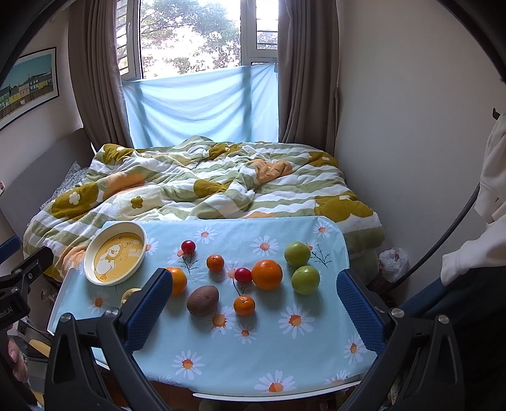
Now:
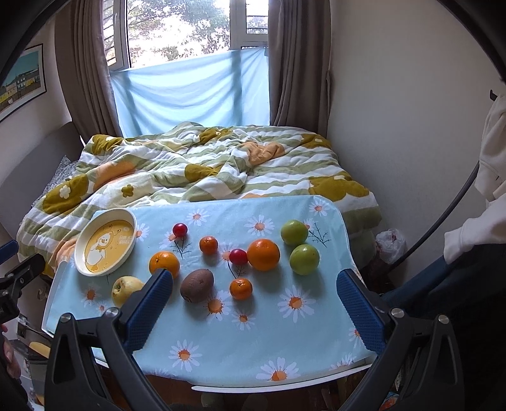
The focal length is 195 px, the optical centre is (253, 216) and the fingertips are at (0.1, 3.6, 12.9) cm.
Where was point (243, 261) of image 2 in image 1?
[248, 279]
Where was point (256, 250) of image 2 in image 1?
[260, 270]
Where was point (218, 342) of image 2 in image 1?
[220, 353]
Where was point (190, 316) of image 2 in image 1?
[195, 328]
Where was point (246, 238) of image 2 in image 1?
[251, 258]
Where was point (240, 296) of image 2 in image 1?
[243, 312]
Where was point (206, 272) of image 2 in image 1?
[212, 289]
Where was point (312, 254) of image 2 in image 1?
[313, 275]
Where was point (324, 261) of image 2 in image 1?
[325, 281]
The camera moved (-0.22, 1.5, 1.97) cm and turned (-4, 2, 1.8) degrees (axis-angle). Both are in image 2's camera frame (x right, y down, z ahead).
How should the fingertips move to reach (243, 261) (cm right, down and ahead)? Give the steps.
In image 1: (248, 279)
Lens distortion: small
With the camera's turn undone = (248, 279) rotated by (4, -2, -1.8) degrees = (243, 265)
Shift in y = 265 - 261 = 4 px, too small to triangulate
Depth by eye ≈ 34.2 cm
Right of the camera ≈ -1.8 cm
Down from the camera ≈ 8.1 cm
Offset = (right, down, depth) - fingertips = (-1.8, 8.1, 34.2) - (0.1, 3.6, 12.9) = (-1.9, 4.5, 21.3) cm
Would the fingertips close on that exact spot? no
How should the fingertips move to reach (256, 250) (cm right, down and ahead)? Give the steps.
In image 1: (260, 270)
Lens distortion: small
With the camera's turn undone = (260, 270) rotated by (4, -2, -1.8) degrees = (255, 255)
Shift in y = 255 - 250 = 5 px, too small to triangulate
Depth by eye ≈ 32.6 cm
Right of the camera = (x - centre x) * depth / focal length = (256 - 253) * 32.6 / 195 = 0.5 cm
Down from the camera = (y - centre y) * depth / focal length = (250 - 216) * 32.6 / 195 = 5.7 cm
Offset = (right, down, depth) - fingertips = (0.5, 5.7, 32.6) - (0.1, 3.6, 12.9) = (0.4, 2.1, 19.7) cm
Would the fingertips close on that exact spot? no
